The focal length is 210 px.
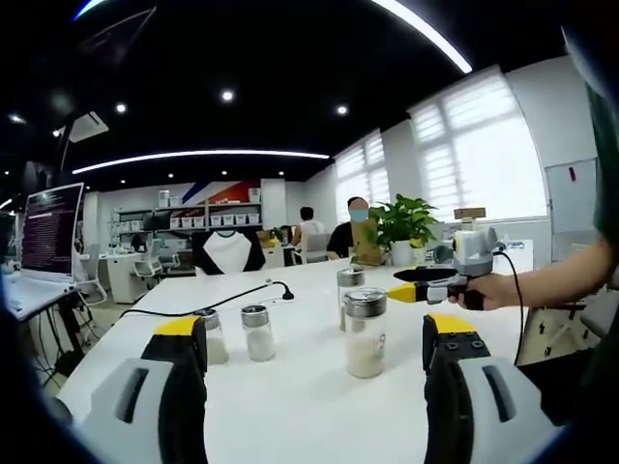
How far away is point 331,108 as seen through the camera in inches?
113.92

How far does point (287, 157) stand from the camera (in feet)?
15.84

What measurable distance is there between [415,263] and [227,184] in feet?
17.07

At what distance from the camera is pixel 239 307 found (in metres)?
0.52

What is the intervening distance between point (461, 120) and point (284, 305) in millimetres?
2691

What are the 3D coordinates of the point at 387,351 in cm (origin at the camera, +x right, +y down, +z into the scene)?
(11.5, 19.8, 27.2)

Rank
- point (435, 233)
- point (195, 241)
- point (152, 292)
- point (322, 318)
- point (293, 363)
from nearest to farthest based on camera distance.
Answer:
point (293, 363) → point (322, 318) → point (152, 292) → point (195, 241) → point (435, 233)

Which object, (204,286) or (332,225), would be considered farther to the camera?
(332,225)

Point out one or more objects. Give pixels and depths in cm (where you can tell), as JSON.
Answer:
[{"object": "white-filled bottle", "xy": [367, 333], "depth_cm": 21.5}, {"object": "potted plant", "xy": [401, 227], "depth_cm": 88.7}, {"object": "white table", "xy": [289, 416]}, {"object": "black cable", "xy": [222, 302]}]

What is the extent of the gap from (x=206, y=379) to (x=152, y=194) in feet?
19.28

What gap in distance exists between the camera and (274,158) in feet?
15.75

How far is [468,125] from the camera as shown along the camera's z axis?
1.67 metres

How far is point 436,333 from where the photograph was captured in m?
0.08

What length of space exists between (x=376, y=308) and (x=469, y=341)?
15.9 centimetres

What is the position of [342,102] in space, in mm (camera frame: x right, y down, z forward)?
(413, -1978, 2734)

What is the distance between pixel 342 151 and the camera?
410.3cm

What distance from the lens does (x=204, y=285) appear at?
0.78 metres

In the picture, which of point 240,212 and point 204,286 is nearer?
point 204,286
